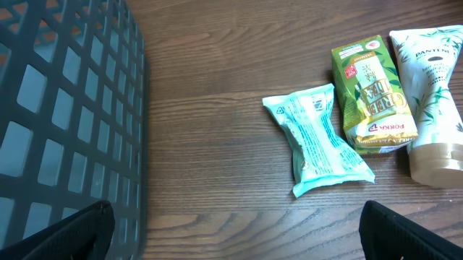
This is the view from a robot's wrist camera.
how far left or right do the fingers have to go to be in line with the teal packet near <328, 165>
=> 3.9 in right
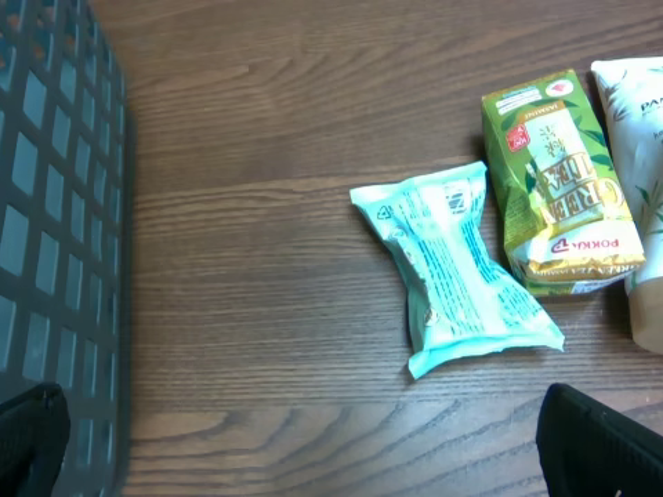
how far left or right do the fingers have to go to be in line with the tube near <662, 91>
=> 8.9 in right
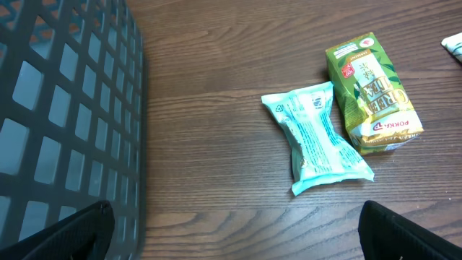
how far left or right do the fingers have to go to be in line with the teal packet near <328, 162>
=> 3.9 in right
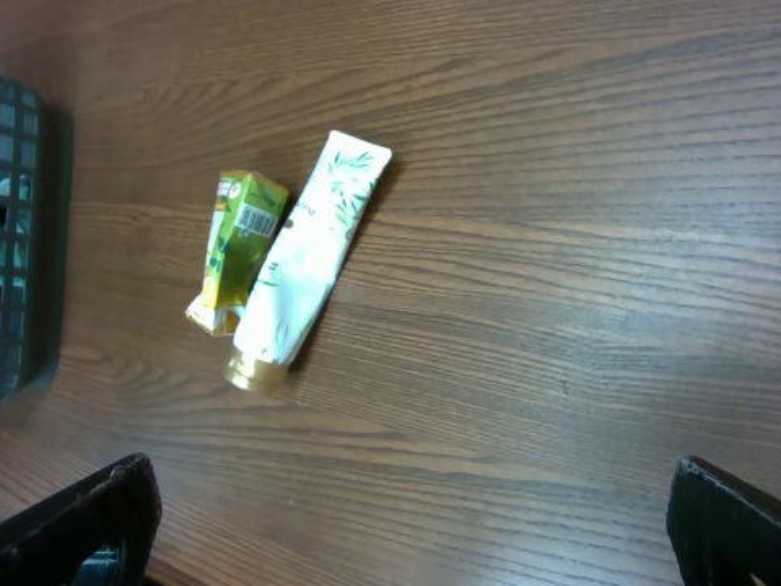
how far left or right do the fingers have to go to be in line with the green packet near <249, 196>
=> 5.1 in left
